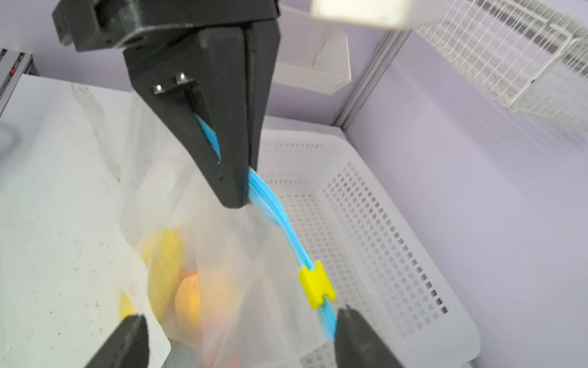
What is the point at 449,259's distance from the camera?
65.6cm

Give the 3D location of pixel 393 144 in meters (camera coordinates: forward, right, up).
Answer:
(0.782, 0.210, 0.086)

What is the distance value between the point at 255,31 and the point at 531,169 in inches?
21.65

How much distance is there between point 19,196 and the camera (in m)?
0.410

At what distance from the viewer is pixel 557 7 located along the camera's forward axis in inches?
20.81

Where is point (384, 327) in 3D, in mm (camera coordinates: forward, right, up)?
(548, 123, -187)

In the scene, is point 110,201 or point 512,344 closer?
point 110,201

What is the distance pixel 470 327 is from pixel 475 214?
0.201 meters

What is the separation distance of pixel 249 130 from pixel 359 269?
47.9 centimetres

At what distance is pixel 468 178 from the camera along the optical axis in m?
0.636

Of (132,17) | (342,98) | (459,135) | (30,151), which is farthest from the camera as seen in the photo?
(342,98)

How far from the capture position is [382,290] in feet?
1.851

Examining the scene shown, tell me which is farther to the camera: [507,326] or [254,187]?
[507,326]

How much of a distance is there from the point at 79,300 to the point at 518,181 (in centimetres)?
62.2

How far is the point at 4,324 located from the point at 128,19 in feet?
1.275

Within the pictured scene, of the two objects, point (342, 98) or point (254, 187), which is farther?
point (342, 98)

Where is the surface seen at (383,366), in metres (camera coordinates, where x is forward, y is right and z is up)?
(0.081, 0.018, -0.035)

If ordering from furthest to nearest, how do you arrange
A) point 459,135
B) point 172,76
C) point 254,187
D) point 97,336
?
point 459,135 → point 97,336 → point 254,187 → point 172,76

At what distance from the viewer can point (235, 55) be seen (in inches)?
5.09

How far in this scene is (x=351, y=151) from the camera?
0.631 meters

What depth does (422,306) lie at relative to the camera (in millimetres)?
524

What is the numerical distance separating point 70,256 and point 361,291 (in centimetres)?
41.9

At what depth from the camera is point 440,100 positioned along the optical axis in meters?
0.690
